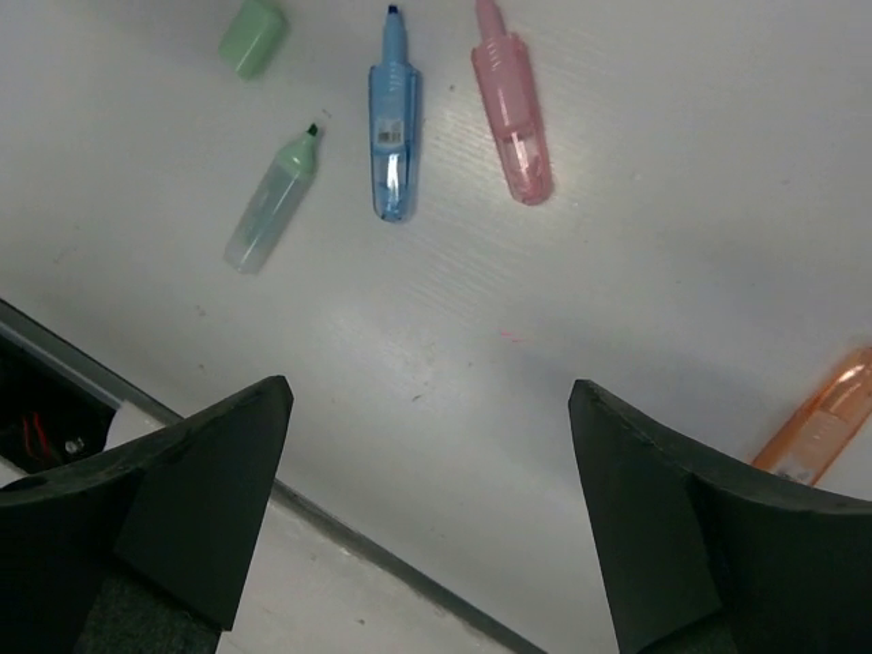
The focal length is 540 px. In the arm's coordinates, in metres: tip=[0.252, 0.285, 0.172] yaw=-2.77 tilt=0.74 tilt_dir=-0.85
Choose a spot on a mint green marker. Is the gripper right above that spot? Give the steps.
Mint green marker: pixel (286, 183)
Where the gripper would land: (525, 308)
Gap right in the image ≈ -0.145 m
Gap up in the image ≈ 0.071 m
Image right, in the arm's axes = (cos(yaw), sin(yaw)) = (cos(-2.77), sin(-2.77)) = (-0.932, -0.363)
Image up, in the arm's axes = (-sin(yaw), cos(yaw)) = (0.363, -0.932)
Move = gap right * image right + gap up * image up = -0.145 * (-0.932, -0.363) + 0.071 * (0.363, -0.932) = (0.161, -0.014) m
Target = tip + move = (0.252, 0.285) + (0.161, -0.014) = (0.413, 0.271) m
Distance to move = sqrt(0.161^2 + (-0.014)^2) = 0.162 m
Lined up (within 0.02 m)? 0.162 >= 0.02, so no
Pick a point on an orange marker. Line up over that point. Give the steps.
Orange marker: pixel (810, 442)
Where the gripper would land: (525, 308)
Gap right in the image ≈ 0.143 m
Gap up in the image ≈ -0.057 m
Image right, in the arm's axes = (cos(yaw), sin(yaw)) = (cos(-2.77), sin(-2.77)) = (-0.932, -0.363)
Image up, in the arm's axes = (-sin(yaw), cos(yaw)) = (0.363, -0.932)
Move = gap right * image right + gap up * image up = 0.143 * (-0.932, -0.363) + (-0.057) * (0.363, -0.932) = (-0.154, 0.001) m
Target = tip + move = (0.252, 0.285) + (-0.154, 0.001) = (0.098, 0.286) m
Distance to move = sqrt((-0.154)^2 + 0.001^2) = 0.154 m
Already lined up (within 0.02 m)? 0.154 >= 0.02, so no
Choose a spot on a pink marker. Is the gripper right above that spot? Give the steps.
Pink marker: pixel (500, 60)
Where the gripper would land: (525, 308)
Gap right in the image ≈ -0.015 m
Gap up in the image ≈ 0.128 m
Image right, in the arm's axes = (cos(yaw), sin(yaw)) = (cos(-2.77), sin(-2.77)) = (-0.932, -0.363)
Image up, in the arm's axes = (-sin(yaw), cos(yaw)) = (0.363, -0.932)
Move = gap right * image right + gap up * image up = -0.015 * (-0.932, -0.363) + 0.128 * (0.363, -0.932) = (0.060, -0.114) m
Target = tip + move = (0.252, 0.285) + (0.060, -0.114) = (0.312, 0.171) m
Distance to move = sqrt(0.060^2 + (-0.114)^2) = 0.129 m
Lined up (within 0.02 m)? 0.129 >= 0.02, so no
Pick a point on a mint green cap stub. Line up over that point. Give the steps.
Mint green cap stub: pixel (255, 33)
Where the gripper would land: (525, 308)
Gap right in the image ≈ -0.157 m
Gap up in the image ≈ 0.154 m
Image right, in the arm's axes = (cos(yaw), sin(yaw)) = (cos(-2.77), sin(-2.77)) = (-0.932, -0.363)
Image up, in the arm's axes = (-sin(yaw), cos(yaw)) = (0.363, -0.932)
Move = gap right * image right + gap up * image up = -0.157 * (-0.932, -0.363) + 0.154 * (0.363, -0.932) = (0.202, -0.087) m
Target = tip + move = (0.252, 0.285) + (0.202, -0.087) = (0.454, 0.198) m
Distance to move = sqrt(0.202^2 + (-0.087)^2) = 0.220 m
Already lined up (within 0.02 m)? 0.220 >= 0.02, so no
